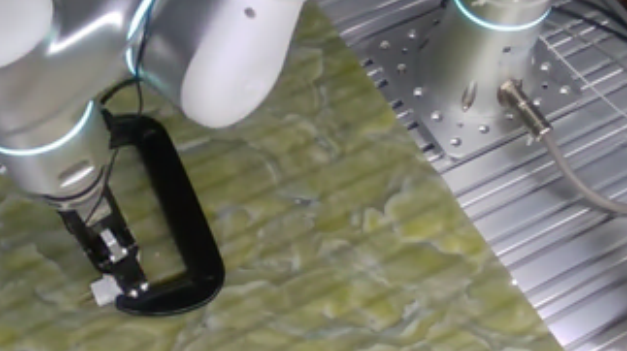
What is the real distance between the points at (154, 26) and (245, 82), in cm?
7.7
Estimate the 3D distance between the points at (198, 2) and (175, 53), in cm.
3.9
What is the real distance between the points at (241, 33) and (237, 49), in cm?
1.1
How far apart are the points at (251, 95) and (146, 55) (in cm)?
8.3
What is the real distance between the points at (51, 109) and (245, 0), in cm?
17.5
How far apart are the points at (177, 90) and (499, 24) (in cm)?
55.9
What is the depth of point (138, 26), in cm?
65.4
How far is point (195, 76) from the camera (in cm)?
63.7
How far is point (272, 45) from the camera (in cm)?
65.4
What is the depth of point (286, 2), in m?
0.64
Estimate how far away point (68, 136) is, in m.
0.73
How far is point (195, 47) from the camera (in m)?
0.63
